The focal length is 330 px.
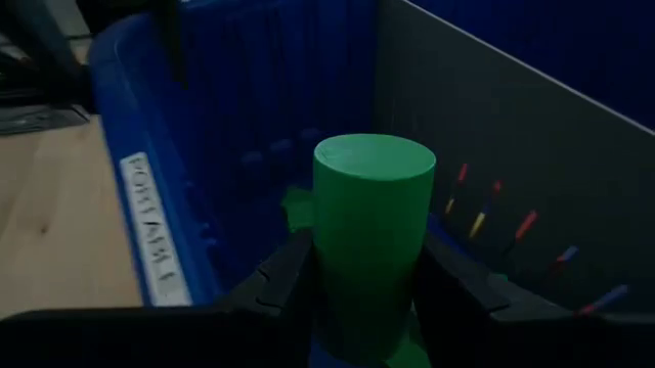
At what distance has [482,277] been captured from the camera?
71 mm

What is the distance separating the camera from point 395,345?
9.7cm

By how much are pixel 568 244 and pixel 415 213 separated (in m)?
0.167

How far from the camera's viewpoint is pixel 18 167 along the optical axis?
394 mm

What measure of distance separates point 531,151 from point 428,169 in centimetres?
15.2

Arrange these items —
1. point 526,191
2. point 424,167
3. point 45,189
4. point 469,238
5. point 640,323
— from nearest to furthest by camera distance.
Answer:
point 640,323 → point 424,167 → point 526,191 → point 469,238 → point 45,189

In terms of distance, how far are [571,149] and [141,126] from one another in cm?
20.9

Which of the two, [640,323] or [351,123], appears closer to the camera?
[640,323]

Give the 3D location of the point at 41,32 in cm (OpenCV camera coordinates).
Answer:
(-13.3, -7.0, 15.1)

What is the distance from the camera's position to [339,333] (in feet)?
0.303

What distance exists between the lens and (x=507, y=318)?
0.054m

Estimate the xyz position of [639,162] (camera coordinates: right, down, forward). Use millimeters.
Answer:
(137, -10, 146)

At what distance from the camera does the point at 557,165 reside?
18.2 centimetres

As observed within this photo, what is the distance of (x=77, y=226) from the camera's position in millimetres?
342

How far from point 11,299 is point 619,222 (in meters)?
0.449

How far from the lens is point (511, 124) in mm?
200

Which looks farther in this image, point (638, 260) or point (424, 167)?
point (638, 260)
